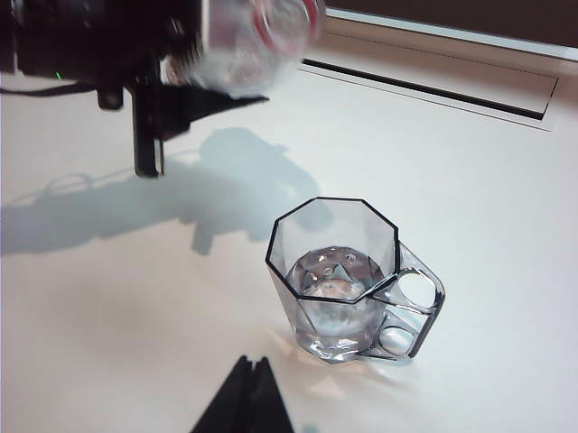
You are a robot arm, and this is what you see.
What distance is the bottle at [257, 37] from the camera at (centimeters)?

19.4

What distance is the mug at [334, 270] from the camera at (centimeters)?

31.5

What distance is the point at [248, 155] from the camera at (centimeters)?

46.1

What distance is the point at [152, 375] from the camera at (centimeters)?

30.4

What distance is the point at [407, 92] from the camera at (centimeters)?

51.3

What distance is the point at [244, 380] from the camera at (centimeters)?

9.0

